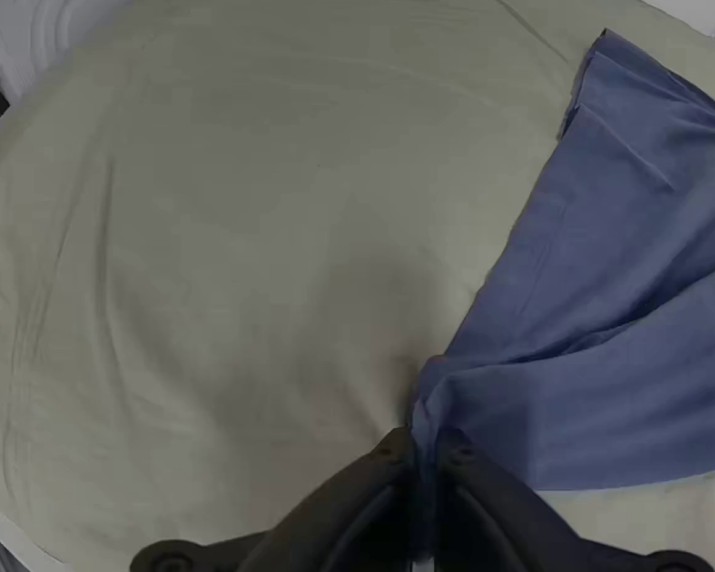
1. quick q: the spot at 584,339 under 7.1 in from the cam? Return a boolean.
true
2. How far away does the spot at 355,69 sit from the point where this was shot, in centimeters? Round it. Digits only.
23
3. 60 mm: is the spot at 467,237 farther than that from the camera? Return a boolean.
true
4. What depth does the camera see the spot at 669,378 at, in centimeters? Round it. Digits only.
12
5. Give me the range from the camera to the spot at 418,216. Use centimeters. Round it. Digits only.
16
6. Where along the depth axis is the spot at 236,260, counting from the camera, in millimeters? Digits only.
158
